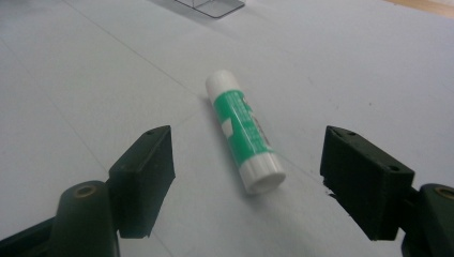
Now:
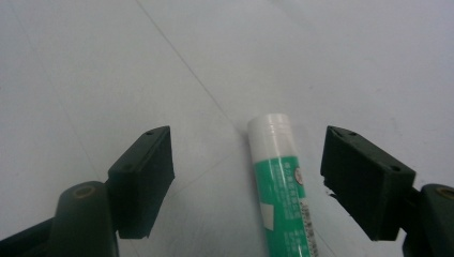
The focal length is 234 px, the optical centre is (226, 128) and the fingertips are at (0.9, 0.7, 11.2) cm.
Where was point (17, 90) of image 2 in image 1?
[11, 99]
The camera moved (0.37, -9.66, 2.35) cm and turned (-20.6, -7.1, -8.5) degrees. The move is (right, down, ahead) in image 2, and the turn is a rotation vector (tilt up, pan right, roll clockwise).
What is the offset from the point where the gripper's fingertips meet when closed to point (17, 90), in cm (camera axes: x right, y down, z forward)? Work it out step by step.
Same point in image 1: (11, 99)
Lens distortion: small
Corrected for the turn = (11, 99) rotated by (20.6, 7.1, 8.5) degrees = (48, -19)
Shift in y = -19 - 90 = -109 px
Pixels from centre = -19 - 128 = -147 px
Depth = (focal length · move down - pixels from centre · move ahead) / shift = (234 · (-9.66) - (-147) · 2.35) / (-109) = (-2260.44 - (-345.45)) / (-109) = -1914.99 / (-109) = 17.6 cm
Right of the camera ≈ -15.9 cm
Down from the camera ≈ -2.9 cm
Offset = (right, down, depth) - fingertips = (-15.9, -2.9, 17.6) - (0.9, 0.7, 11.2) = (-16.8, -3.6, 6.4) cm
If I closed now, would that point be between the fingertips? no
